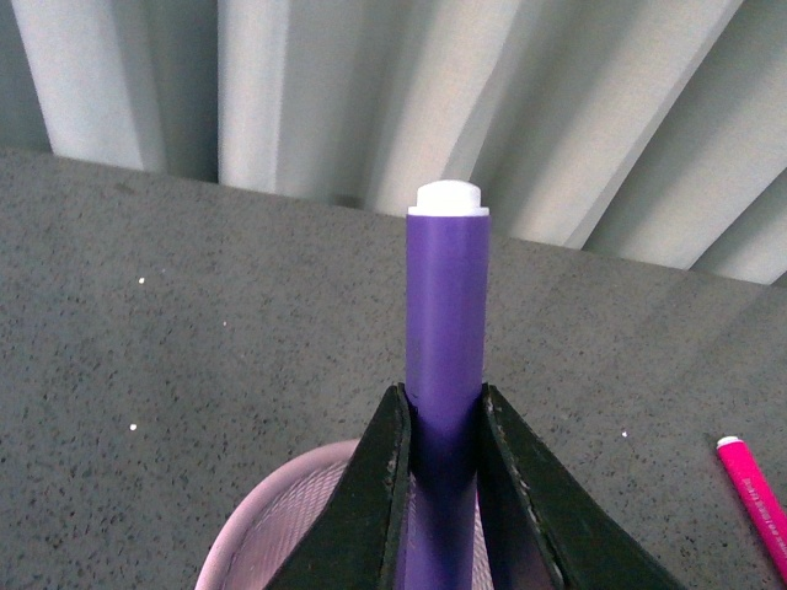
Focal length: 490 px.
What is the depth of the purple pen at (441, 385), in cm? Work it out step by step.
Real size ≈ 1.4 cm
Edges: (405, 385), (480, 385)
Size in the image = 480 - 405 = 75 px
Depth = focal length * real size / size in the image = 490 * 1.4 / 75 = 9.1 cm
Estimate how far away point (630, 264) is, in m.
0.47
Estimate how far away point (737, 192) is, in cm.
42.8
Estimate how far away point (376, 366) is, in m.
0.29
